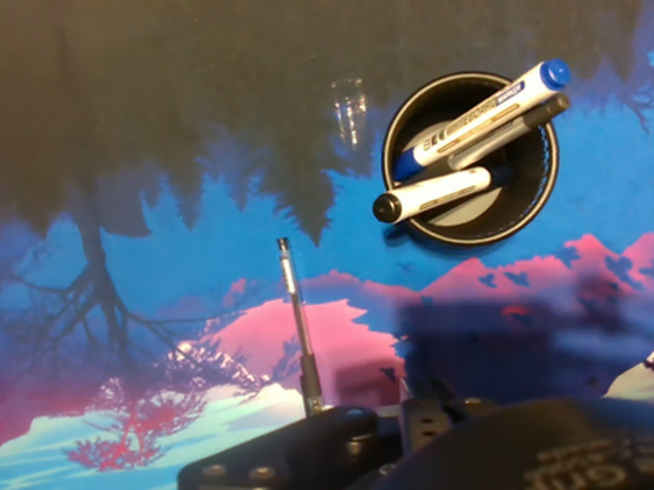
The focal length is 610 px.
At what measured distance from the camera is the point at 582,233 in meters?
0.417

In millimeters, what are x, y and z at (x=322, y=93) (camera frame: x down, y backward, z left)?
(-103, -420, 3)

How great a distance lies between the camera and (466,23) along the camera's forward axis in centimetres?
41.0

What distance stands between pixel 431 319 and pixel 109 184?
0.245m

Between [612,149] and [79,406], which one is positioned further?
[79,406]

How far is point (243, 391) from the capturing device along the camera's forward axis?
0.440m

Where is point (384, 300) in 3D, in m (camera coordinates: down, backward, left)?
(0.038, -0.428, -0.040)

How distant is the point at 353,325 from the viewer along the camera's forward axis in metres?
0.431

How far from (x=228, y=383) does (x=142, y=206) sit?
5.52 inches

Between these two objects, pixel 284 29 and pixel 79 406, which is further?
pixel 79 406

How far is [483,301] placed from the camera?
424 millimetres

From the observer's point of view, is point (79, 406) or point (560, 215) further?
point (79, 406)

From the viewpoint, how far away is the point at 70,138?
435mm

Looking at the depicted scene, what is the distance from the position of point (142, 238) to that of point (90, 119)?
0.298 feet

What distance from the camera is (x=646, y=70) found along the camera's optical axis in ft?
1.332

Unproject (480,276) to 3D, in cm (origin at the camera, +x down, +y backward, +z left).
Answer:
(2.2, -42.3, -10.5)

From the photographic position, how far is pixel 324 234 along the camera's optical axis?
1.404 feet

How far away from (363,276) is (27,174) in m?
0.249

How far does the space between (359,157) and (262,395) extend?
0.182m

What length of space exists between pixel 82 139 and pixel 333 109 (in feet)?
0.584

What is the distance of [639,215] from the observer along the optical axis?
0.413 meters
